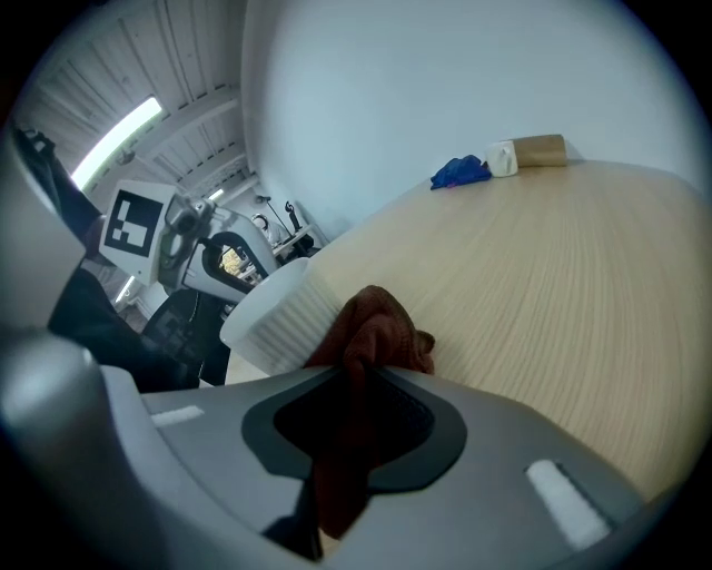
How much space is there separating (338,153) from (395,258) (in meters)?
1.29

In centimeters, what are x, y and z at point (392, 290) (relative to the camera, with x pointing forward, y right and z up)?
(20.9, 4.5, -1.1)

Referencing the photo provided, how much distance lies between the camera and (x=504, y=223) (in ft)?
0.62

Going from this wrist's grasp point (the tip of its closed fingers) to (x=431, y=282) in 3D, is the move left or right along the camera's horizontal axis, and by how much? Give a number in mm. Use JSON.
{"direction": "right", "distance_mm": 93}

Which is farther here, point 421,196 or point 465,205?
point 421,196

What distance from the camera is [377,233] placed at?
0.41 metres

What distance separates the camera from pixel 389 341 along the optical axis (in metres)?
0.11

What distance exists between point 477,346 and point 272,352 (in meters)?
0.14

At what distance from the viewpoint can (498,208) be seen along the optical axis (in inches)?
8.83

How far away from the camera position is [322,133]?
1054 mm

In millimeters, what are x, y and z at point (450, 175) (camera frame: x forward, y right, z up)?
(432, 290, 331)

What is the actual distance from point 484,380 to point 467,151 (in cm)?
79.5

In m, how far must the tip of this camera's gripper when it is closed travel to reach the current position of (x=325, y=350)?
0.02

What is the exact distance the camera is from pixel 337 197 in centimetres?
158.5

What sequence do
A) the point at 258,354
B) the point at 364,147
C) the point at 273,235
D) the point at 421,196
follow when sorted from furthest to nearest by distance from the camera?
the point at 273,235, the point at 364,147, the point at 421,196, the point at 258,354

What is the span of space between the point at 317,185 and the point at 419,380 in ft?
6.72

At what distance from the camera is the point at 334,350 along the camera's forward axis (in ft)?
0.35

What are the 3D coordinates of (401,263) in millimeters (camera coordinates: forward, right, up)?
(248, 67, 28)

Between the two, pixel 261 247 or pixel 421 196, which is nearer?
pixel 261 247

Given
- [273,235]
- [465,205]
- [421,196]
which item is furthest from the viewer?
[273,235]

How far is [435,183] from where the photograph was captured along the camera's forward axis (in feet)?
1.66

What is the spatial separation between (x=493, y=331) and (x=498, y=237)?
0.14m

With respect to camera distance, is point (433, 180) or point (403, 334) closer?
point (403, 334)

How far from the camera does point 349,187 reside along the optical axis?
52.40 inches

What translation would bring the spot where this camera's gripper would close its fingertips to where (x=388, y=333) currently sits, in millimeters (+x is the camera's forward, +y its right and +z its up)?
(1, 28, 19)

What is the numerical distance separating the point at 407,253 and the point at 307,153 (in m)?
1.77
